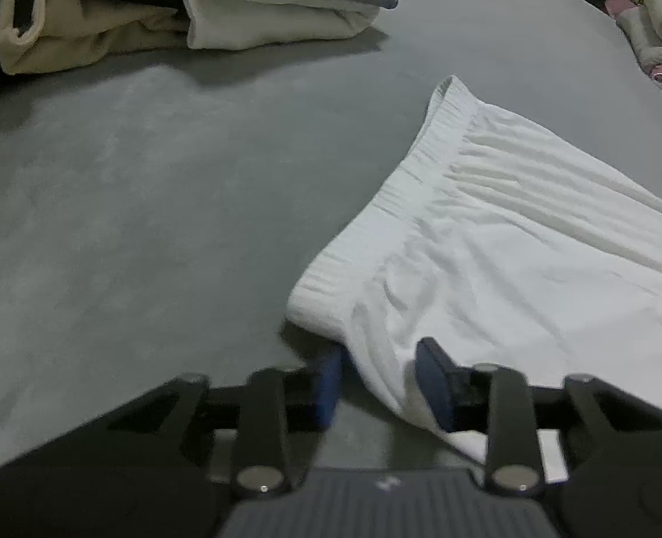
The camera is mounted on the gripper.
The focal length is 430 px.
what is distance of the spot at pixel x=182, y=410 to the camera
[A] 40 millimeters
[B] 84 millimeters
[B] 84 millimeters
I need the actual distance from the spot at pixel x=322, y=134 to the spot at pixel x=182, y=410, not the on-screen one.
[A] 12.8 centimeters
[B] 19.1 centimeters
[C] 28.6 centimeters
[B] 19.1 centimeters
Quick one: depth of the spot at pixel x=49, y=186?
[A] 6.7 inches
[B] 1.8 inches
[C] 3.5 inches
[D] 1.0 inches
[A] 6.7 inches
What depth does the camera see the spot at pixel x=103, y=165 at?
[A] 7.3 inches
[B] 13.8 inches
[A] 7.3 inches
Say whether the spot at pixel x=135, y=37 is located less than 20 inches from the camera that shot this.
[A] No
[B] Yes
[B] Yes
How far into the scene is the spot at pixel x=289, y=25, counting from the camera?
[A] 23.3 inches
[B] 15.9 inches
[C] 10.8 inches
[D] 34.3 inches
[C] 10.8 inches
